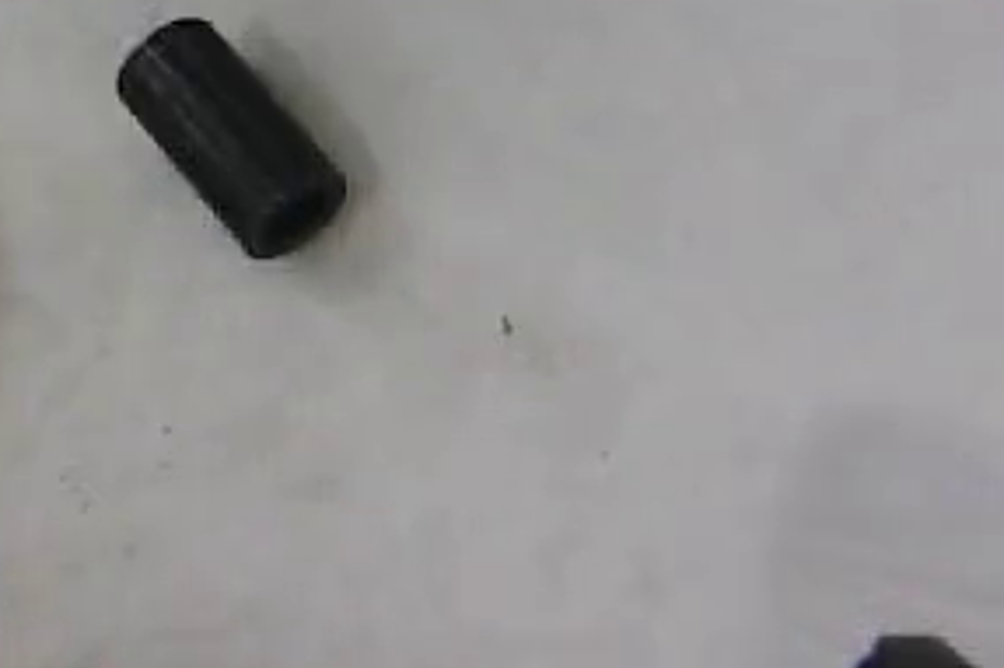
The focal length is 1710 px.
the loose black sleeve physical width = 0.018 m
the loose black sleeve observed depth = 0.244 m
